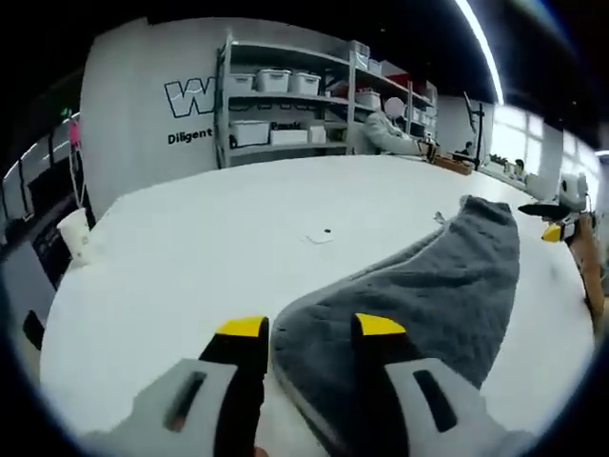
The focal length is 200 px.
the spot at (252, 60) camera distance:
167 centimetres
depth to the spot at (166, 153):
171 centimetres
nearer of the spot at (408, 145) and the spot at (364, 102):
the spot at (408, 145)
